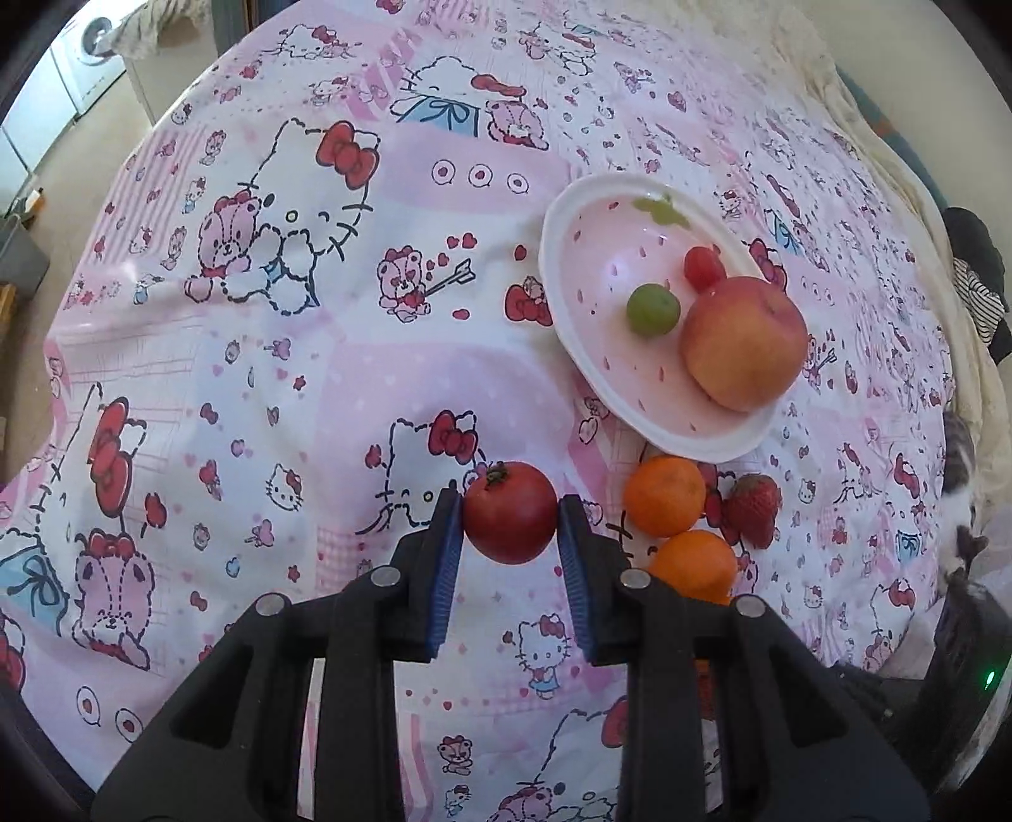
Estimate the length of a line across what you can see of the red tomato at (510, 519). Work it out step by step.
Actual size ≈ 3.3 cm
Edges: (510, 461), (510, 564)
Apparent size = 564 - 461 = 103 px
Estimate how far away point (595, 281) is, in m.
0.225
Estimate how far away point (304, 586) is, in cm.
13.4
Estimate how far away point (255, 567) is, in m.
0.126
